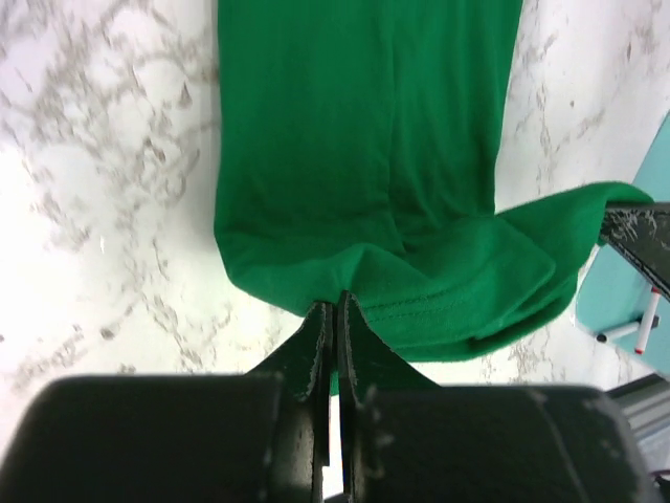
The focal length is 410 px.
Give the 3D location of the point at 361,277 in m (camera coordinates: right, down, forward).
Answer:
(0.008, 0.009, 0.158)

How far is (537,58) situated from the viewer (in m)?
0.306

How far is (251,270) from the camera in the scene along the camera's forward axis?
8.25 inches

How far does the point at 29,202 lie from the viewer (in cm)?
18.7

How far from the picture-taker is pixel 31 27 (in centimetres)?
17.3

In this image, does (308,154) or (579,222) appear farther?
(308,154)

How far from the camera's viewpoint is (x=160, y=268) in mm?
220

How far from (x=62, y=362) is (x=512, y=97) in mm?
335

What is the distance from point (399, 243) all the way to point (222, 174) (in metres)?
0.113

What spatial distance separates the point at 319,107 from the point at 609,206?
15.8cm

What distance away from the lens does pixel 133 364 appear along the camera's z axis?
0.741ft

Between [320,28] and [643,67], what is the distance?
0.322 metres

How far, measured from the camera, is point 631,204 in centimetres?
19.1

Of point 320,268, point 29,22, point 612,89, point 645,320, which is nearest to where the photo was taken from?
point 320,268

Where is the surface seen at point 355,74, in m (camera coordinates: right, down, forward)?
(0.008, -0.104, 0.238)

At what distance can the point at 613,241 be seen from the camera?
19.7 centimetres
